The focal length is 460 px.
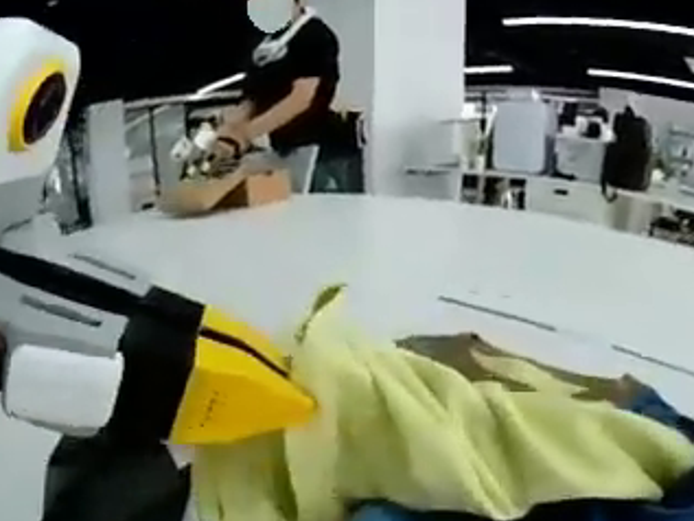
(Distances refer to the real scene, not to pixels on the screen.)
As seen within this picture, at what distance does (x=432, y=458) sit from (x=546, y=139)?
2.412m

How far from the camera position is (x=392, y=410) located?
15.4 cm

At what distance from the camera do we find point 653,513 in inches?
4.89

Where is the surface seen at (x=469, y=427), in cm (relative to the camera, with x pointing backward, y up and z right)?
(-16.0, -6.2, 4.6)

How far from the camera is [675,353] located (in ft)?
1.036

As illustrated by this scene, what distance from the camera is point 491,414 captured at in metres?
0.162

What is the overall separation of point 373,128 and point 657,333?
2.670m

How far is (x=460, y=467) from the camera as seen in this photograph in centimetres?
14.1

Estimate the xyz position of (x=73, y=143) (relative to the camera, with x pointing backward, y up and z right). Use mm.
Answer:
(-5179, 1773, -3519)

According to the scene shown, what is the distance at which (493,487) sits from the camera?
145 mm

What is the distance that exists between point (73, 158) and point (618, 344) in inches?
250.13

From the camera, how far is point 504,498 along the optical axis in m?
0.143

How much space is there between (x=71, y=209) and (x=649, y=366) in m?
6.321

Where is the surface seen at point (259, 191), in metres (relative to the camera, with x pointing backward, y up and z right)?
(-1.279, 0.201, -0.244)

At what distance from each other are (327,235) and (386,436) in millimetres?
633

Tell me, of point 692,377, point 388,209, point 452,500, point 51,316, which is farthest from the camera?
point 388,209

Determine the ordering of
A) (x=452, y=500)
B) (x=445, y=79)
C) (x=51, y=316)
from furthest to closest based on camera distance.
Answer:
(x=445, y=79) > (x=452, y=500) > (x=51, y=316)

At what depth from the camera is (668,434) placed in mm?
145

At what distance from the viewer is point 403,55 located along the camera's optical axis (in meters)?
2.920

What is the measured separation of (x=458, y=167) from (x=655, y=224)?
2.715 meters

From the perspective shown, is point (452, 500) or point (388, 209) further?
point (388, 209)

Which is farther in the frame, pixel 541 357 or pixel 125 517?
pixel 541 357
